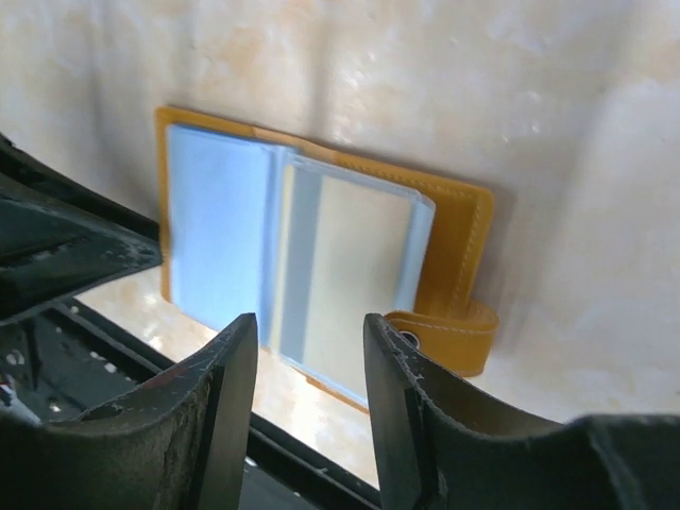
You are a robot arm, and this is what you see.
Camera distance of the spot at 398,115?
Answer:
16.0 centimetres
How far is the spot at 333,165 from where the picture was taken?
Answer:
17.5 centimetres
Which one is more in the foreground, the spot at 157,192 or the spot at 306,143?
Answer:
the spot at 306,143
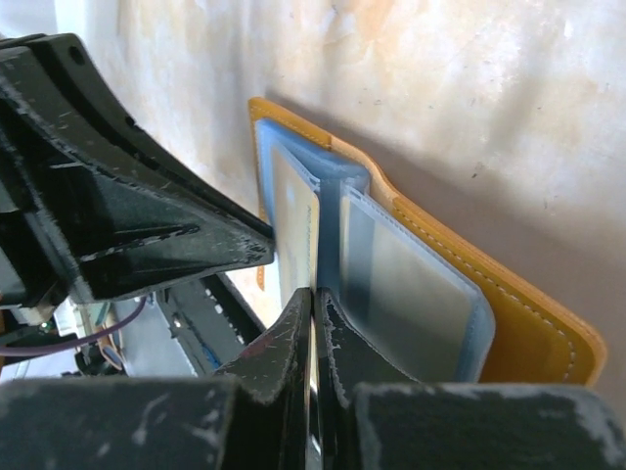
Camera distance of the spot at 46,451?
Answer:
3.0 centimetres
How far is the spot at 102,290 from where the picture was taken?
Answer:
18.5 centimetres
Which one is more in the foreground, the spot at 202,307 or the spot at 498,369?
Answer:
the spot at 498,369
